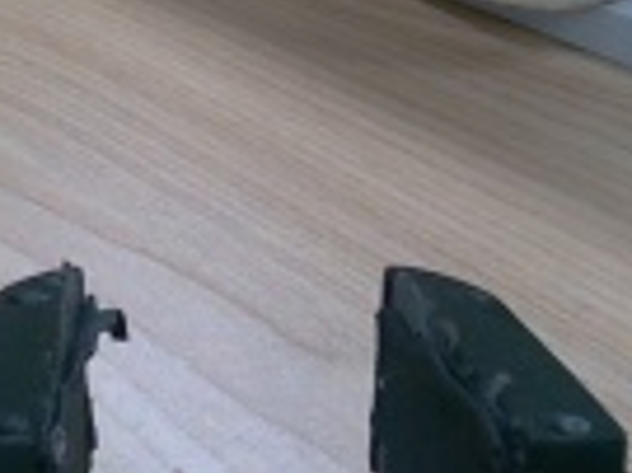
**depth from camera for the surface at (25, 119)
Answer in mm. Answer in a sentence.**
The surface at (25, 119) is at a depth of 221 millimeters.

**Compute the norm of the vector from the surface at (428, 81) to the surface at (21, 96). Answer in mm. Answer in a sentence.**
Taking depth into account, the surface at (428, 81) and the surface at (21, 96) are 89 millimeters apart.

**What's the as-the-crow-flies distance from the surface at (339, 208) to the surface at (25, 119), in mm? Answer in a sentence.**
The straight-line distance between the surface at (339, 208) and the surface at (25, 119) is 74 millimeters.

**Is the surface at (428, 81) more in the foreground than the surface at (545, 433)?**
nope

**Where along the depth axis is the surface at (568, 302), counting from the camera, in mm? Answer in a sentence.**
The range from the camera to the surface at (568, 302) is 189 millimeters.

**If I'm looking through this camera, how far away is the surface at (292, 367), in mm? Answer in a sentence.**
In camera coordinates, the surface at (292, 367) has a depth of 183 millimeters.

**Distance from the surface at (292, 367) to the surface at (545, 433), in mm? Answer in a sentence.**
Between the surface at (545, 433) and the surface at (292, 367), the distance is 110 millimeters.

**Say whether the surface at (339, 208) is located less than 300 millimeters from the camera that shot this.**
yep

